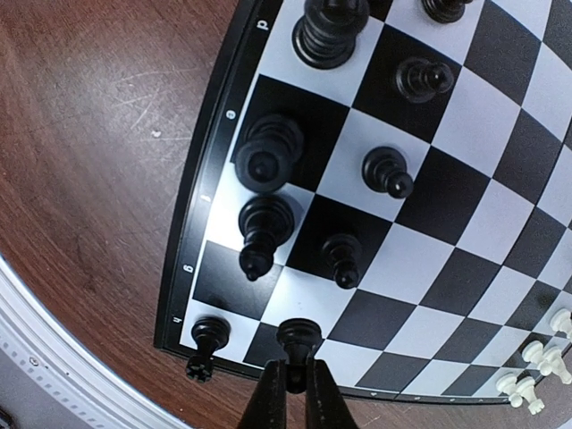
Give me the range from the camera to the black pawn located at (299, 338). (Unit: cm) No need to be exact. ~9 centimetres.
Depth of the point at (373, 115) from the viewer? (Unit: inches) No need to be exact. ~4 inches.
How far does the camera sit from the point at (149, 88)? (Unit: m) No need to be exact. ~0.11 metres.
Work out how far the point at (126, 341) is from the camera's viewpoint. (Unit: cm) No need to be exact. ~16 centimetres.
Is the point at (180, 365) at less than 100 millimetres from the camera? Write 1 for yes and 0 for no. 0
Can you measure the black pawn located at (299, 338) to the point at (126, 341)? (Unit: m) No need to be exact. ~0.13 metres.
